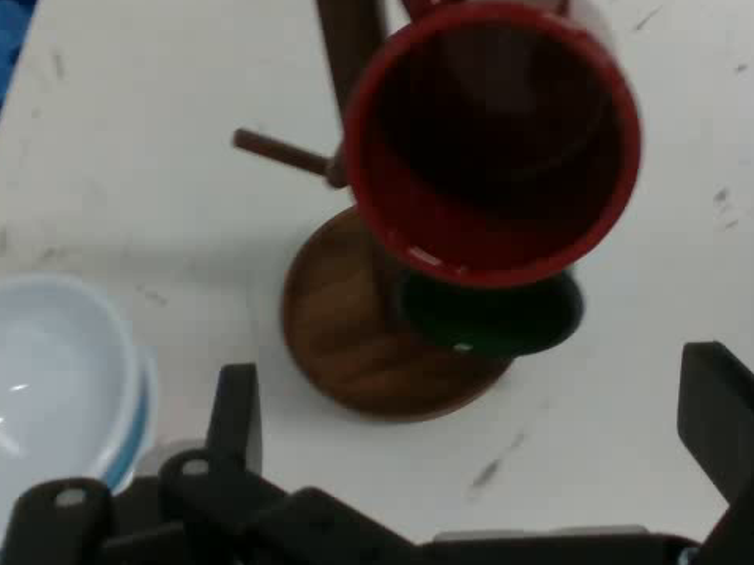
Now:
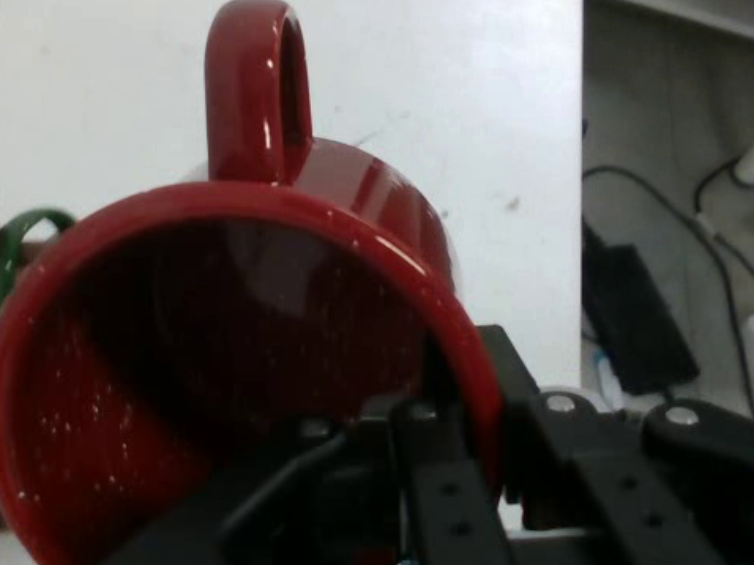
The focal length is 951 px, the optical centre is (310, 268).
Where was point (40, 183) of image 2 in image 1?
hidden
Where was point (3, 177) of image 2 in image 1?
hidden
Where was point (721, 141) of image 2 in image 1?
out of view
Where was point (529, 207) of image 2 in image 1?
out of view
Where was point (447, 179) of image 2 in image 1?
[736, 34]
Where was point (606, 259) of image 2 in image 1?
out of view
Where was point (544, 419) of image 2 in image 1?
on the gripper
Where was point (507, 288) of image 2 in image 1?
out of view
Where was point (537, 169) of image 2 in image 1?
out of view
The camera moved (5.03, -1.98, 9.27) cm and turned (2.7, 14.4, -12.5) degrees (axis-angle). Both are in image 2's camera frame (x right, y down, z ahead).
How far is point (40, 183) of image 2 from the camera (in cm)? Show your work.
Match in image 1: hidden, so can't triangulate
Depth: about 51.4 cm
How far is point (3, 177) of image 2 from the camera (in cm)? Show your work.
Match in image 1: hidden, so can't triangulate
Depth: about 51.1 cm
